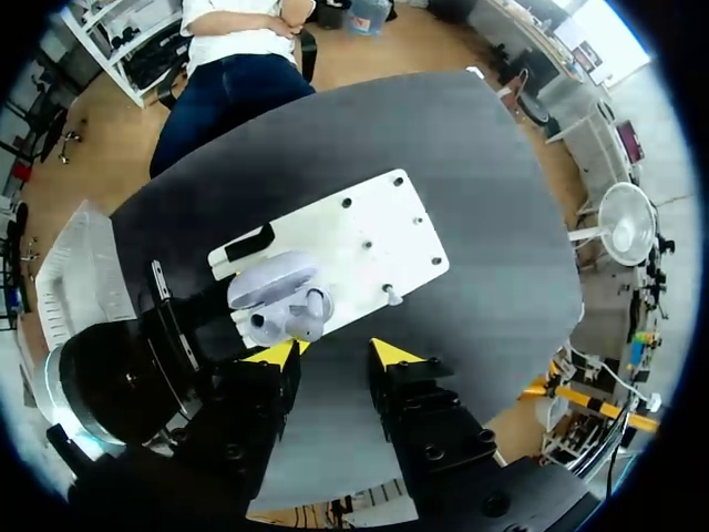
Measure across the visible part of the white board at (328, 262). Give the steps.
Actual size ≈ 15.8 cm
Edge pixels: (303, 208), (355, 319)
Size in pixels = √((355 - 303)² + (319 - 208)²) = 123 px
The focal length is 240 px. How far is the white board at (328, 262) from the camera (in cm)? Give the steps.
Depth = focal length · actual size / size in pixels = 240 · 15.8 / 123 = 30.8 cm
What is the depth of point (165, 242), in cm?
28.0
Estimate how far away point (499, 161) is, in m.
0.34
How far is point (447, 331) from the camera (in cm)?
31.0
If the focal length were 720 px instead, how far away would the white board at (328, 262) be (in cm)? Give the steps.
Depth = focal length · actual size / size in pixels = 720 · 15.8 / 123 = 92.5 cm
